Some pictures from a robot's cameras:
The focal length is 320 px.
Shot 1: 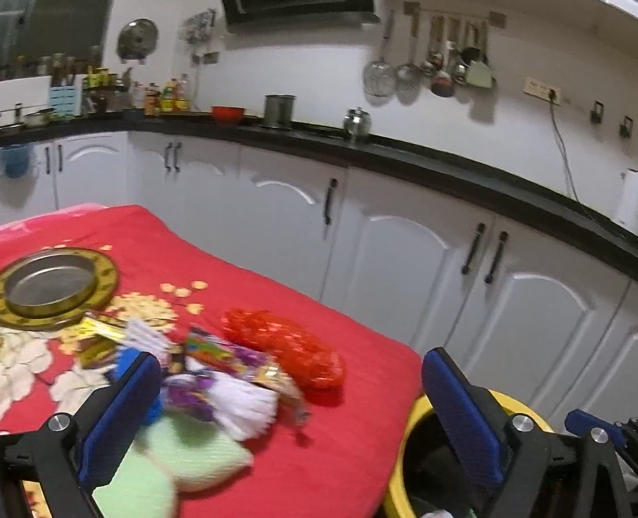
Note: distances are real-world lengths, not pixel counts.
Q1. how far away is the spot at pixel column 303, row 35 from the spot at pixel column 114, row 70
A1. 123.9 centimetres

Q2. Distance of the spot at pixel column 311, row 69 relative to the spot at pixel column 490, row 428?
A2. 158.3 centimetres

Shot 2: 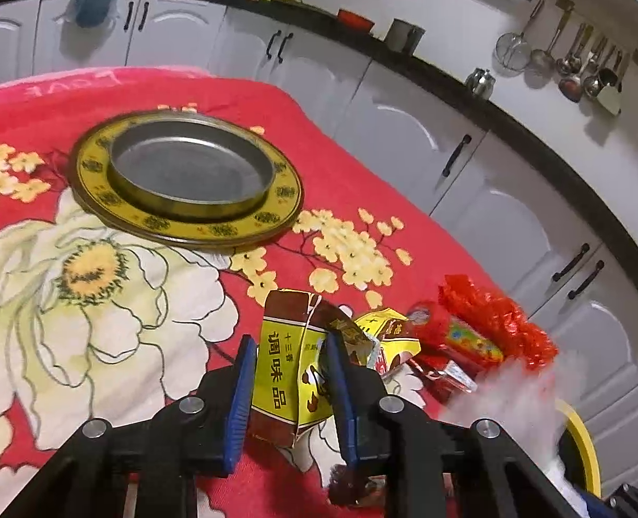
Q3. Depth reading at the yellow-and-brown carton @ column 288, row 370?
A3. 10.2 centimetres

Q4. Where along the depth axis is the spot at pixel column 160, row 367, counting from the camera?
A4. 12.7 centimetres

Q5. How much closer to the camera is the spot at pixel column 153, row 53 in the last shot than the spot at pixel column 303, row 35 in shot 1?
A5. 29.0 centimetres

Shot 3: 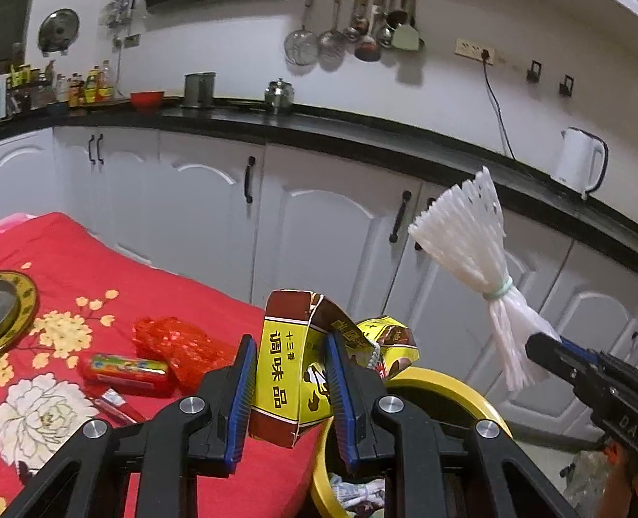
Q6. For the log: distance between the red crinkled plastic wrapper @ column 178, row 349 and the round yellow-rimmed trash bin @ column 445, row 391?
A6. 35.2 centimetres

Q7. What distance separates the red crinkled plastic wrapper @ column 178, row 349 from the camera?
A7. 23.7 centimetres

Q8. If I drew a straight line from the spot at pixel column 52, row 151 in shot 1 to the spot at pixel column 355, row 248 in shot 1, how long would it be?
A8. 135.6 centimetres

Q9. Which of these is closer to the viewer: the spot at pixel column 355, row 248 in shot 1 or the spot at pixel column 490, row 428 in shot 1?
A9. the spot at pixel column 490, row 428 in shot 1

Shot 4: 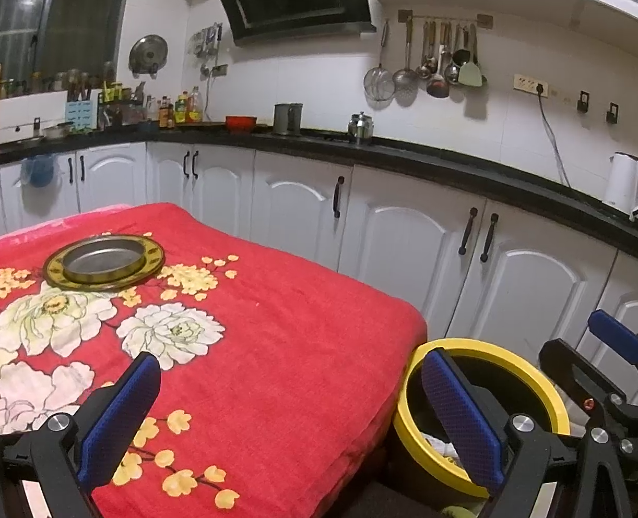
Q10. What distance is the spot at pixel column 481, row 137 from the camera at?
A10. 113.5 centimetres

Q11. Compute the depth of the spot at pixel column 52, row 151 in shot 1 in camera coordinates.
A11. 100.6 centimetres

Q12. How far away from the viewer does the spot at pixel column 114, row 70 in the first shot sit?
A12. 148.7 centimetres

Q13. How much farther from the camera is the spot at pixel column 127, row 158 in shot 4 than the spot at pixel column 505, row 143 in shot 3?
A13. 39.9 centimetres

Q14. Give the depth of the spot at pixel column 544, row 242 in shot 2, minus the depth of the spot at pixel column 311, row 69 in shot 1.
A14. -70.4 centimetres

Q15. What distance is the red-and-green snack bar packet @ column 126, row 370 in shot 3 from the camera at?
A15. 23.3 centimetres

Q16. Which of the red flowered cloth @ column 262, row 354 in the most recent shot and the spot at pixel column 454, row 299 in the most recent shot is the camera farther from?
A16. the spot at pixel column 454, row 299 in the most recent shot

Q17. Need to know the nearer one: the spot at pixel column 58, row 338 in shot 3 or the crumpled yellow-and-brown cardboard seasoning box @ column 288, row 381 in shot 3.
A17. the crumpled yellow-and-brown cardboard seasoning box @ column 288, row 381 in shot 3

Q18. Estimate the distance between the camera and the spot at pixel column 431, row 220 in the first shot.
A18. 72.6 centimetres

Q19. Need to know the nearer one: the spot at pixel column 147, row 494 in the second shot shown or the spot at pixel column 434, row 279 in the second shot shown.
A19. the spot at pixel column 147, row 494 in the second shot shown

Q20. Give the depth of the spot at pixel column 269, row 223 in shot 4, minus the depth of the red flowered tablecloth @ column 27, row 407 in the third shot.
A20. 96.3 centimetres

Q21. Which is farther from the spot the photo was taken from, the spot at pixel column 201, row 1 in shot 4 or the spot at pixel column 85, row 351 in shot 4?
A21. the spot at pixel column 201, row 1 in shot 4

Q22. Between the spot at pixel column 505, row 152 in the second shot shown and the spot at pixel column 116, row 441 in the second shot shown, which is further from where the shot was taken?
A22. the spot at pixel column 505, row 152 in the second shot shown

